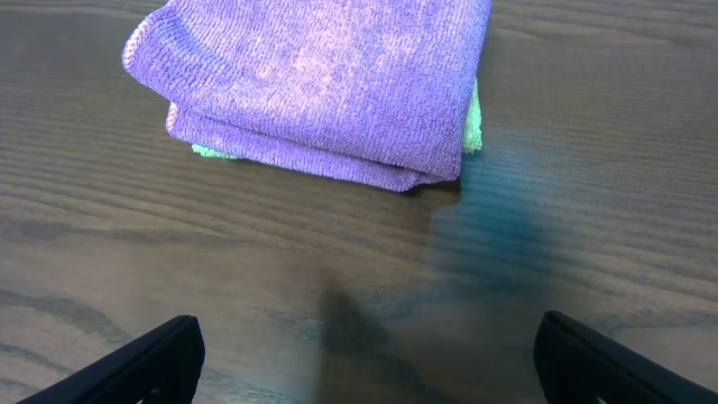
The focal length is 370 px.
fingertips to the purple cloth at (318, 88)	9.9 centimetres
